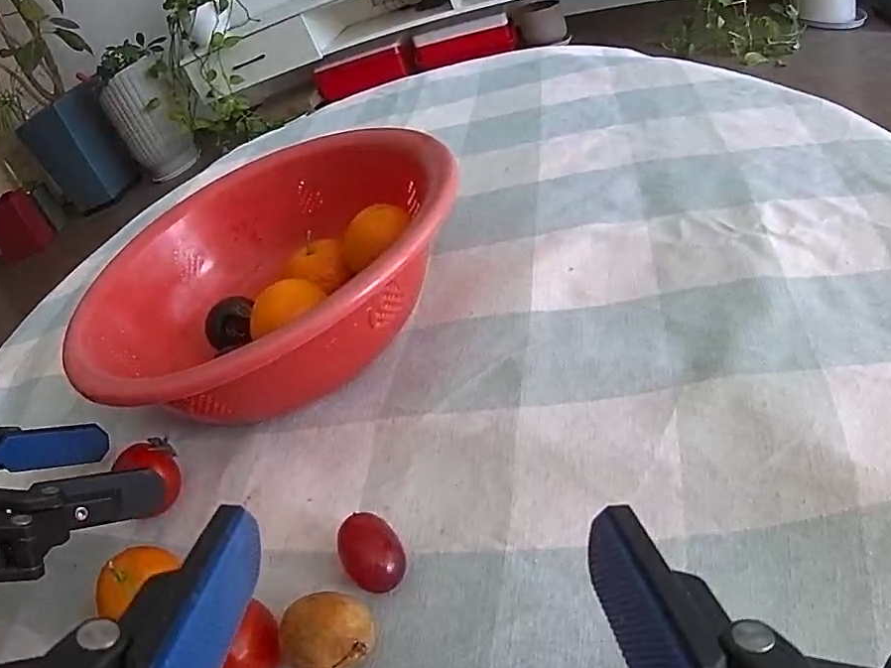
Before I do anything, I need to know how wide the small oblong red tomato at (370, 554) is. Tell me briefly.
roughly 1.9cm
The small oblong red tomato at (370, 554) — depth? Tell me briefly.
Somewhere near 17.2cm.
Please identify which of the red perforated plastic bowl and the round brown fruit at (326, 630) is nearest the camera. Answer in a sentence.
The round brown fruit is the nearer one.
